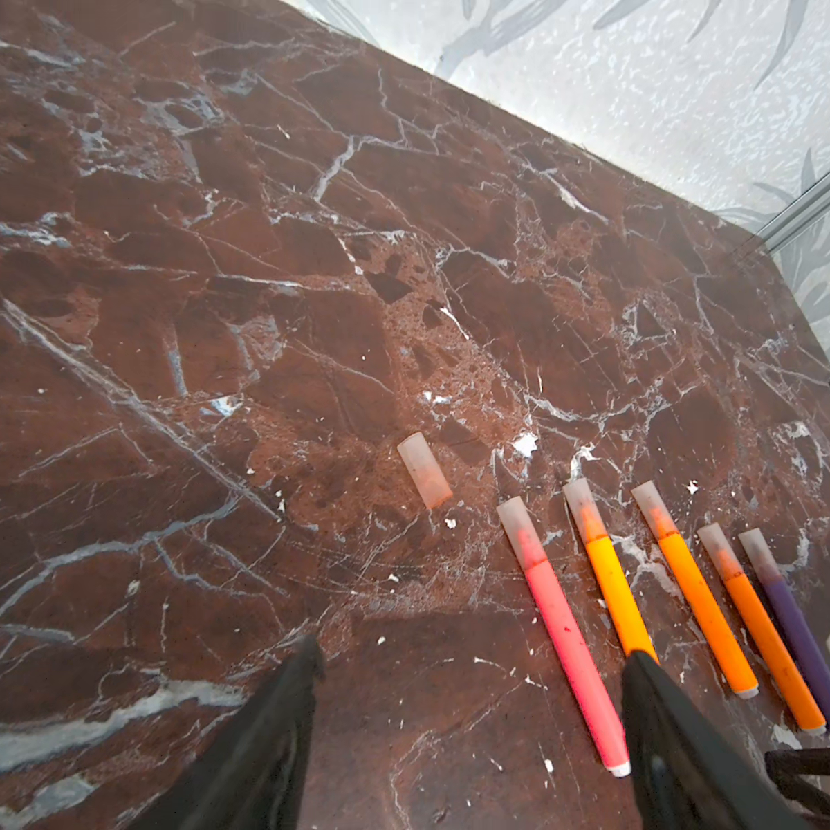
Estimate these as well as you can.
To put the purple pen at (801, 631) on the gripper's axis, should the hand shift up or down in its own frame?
In the gripper's frame, the vertical direction toward the purple pen at (801, 631) is down.

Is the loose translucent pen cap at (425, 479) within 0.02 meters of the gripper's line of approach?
no

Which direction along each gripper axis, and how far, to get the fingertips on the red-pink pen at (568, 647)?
In the end effector's own frame, reaching the red-pink pen at (568, 647) takes a move of 0.053 meters to the right, 0.121 meters down and 0.102 meters forward.

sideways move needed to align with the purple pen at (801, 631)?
0.241 meters to the right or so.

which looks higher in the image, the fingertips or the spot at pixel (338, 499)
The spot at pixel (338, 499) is higher in the image.

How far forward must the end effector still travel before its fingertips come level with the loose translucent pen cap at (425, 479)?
Approx. 0.142 meters.

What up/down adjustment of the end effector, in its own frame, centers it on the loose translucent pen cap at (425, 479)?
The up/down offset of the loose translucent pen cap at (425, 479) from the tool axis, in the end effector's frame, is 0.051 meters down.

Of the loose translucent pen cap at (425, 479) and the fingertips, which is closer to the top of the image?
The loose translucent pen cap at (425, 479) is closer to the top edge than the fingertips.

